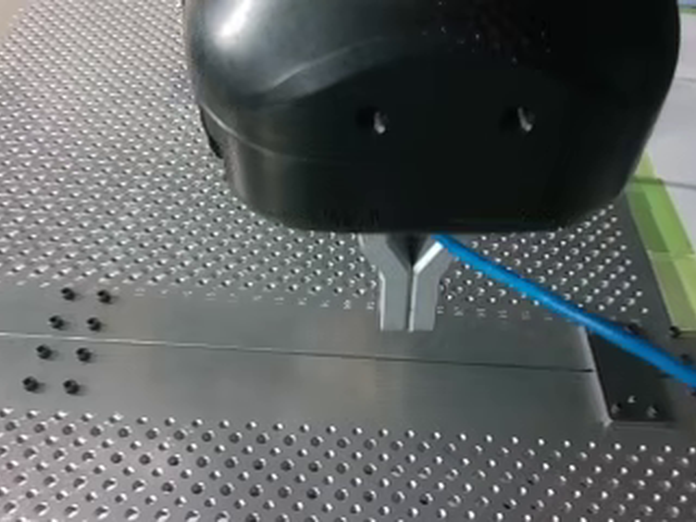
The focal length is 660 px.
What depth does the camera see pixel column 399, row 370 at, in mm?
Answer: 536 millimeters
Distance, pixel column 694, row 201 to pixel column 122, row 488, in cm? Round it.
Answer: 63 centimeters
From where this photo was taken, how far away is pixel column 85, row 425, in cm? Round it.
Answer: 49 centimeters
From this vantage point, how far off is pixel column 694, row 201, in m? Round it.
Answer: 0.71 meters
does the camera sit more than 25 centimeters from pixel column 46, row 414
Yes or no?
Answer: yes
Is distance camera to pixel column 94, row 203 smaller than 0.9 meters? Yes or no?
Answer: yes
